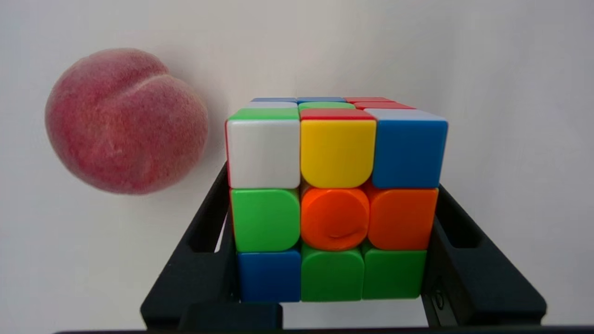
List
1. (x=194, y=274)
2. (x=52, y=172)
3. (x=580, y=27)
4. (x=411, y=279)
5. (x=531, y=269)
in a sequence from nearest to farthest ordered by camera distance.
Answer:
(x=194, y=274), (x=411, y=279), (x=580, y=27), (x=531, y=269), (x=52, y=172)

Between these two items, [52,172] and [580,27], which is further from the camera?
[52,172]

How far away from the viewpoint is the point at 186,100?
0.148 meters

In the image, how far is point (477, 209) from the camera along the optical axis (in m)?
0.185

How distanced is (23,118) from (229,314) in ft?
0.803

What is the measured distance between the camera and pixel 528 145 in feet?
0.567

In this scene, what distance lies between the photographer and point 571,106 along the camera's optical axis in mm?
166

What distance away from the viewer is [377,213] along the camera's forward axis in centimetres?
8.7

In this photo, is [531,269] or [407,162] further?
[531,269]

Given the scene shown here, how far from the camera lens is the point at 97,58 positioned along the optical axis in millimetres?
131

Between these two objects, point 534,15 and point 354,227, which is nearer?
point 354,227

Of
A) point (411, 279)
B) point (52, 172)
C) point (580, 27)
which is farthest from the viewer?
point (52, 172)

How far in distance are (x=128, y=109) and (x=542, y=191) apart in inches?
8.95

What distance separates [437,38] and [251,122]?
0.140m

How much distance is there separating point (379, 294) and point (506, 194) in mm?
133

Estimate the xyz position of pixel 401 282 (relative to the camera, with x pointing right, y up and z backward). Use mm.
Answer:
(32, -36, -95)

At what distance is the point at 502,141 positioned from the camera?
17.4 cm

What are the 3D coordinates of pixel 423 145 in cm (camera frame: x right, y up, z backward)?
(3.3, 0.7, -8.1)

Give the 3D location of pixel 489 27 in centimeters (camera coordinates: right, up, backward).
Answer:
(10.2, 7.9, -16.1)

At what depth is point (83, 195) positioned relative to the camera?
0.719 ft

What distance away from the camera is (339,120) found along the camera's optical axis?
0.078 meters

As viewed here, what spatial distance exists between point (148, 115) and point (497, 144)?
18.8cm

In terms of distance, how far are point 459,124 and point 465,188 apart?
40mm
